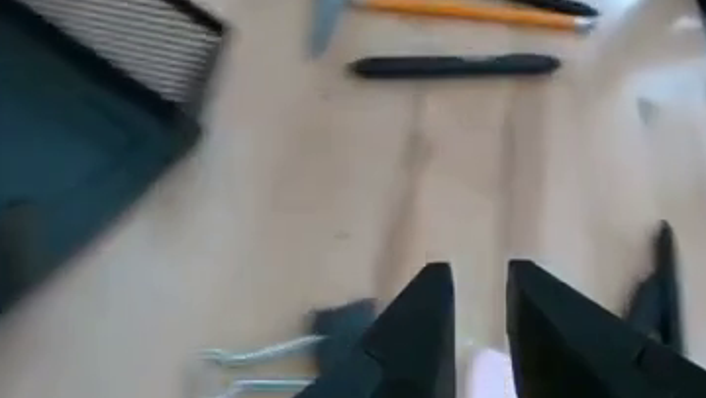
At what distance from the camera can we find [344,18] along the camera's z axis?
1.012 feet

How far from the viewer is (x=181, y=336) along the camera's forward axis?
0.188 metres

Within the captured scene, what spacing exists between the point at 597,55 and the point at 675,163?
0.086m

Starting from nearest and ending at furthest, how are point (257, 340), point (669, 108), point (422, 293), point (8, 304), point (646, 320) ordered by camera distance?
point (422, 293), point (8, 304), point (257, 340), point (646, 320), point (669, 108)

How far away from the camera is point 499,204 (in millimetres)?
270

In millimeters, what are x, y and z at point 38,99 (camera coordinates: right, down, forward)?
(-103, -33, 217)

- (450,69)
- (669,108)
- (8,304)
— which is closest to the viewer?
(8,304)

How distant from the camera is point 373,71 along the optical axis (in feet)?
0.939

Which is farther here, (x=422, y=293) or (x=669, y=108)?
(x=669, y=108)

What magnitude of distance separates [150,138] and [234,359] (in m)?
0.083

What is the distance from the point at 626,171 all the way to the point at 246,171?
204 mm

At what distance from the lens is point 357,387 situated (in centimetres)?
6.6

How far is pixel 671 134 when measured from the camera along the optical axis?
36.5cm

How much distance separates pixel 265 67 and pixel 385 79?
2.24 inches

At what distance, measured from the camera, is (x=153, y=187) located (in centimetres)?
21.4

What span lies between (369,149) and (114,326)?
0.394 ft

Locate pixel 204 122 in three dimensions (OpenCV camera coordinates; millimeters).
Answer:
(-53, -28, 237)

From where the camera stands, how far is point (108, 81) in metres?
0.229

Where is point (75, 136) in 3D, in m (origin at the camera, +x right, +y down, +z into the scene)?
(-0.089, -0.021, 0.213)

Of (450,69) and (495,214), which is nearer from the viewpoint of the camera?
(495,214)

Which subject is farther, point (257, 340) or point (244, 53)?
point (244, 53)

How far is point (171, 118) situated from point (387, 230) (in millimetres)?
86

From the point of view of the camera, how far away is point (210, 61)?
19.7 cm
